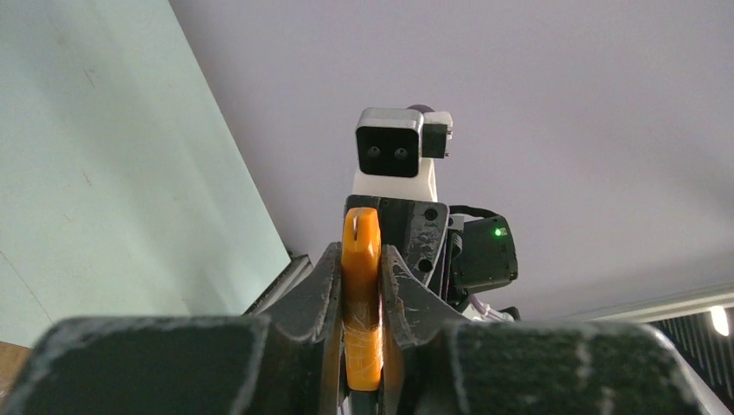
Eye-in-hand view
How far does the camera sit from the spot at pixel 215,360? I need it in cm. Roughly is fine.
Roughly 3 centimetres.
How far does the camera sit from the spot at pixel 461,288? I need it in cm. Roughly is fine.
Roughly 32 centimetres.
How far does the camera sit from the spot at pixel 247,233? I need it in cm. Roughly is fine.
Roughly 67 centimetres.
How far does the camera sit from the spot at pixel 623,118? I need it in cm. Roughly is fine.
Roughly 62 centimetres.
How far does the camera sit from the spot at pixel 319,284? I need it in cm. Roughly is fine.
Roughly 10 centimetres.
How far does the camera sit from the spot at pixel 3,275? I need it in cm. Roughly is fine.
Roughly 33 centimetres.
